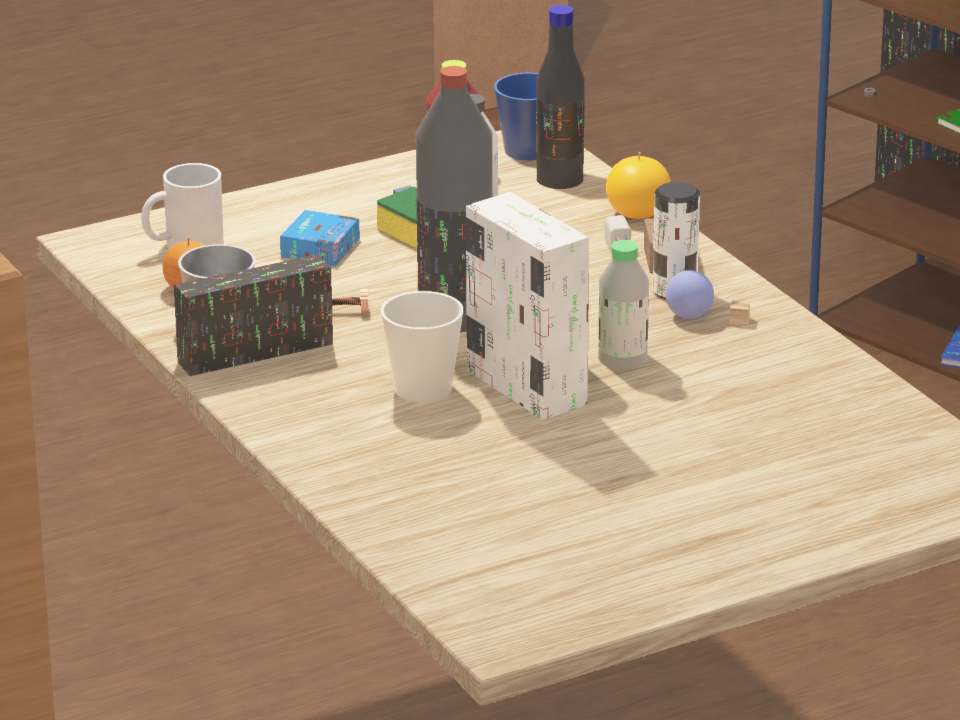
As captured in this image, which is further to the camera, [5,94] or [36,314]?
[5,94]

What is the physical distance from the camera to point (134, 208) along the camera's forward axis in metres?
6.139

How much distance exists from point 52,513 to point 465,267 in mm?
1329

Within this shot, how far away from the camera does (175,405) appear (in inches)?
217.07

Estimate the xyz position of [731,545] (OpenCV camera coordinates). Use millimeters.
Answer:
(262, 193, 3704)

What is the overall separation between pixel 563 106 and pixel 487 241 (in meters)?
0.530

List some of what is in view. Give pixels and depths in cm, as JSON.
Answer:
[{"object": "bottle", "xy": [560, 107], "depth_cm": 442.0}, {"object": "can", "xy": [674, 232], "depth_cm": 415.3}]

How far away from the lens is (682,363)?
4060mm

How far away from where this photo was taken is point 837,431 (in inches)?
154.24

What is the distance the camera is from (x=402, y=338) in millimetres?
3935

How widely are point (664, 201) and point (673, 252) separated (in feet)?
0.213

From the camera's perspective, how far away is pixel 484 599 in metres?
3.611

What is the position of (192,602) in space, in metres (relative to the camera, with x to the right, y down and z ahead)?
(-0.405, 0.341, 5.004)

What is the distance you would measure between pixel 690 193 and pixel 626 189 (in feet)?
0.710

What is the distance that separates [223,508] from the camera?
5.234 metres

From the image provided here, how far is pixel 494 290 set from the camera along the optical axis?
3.948 metres

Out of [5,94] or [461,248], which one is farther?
[5,94]
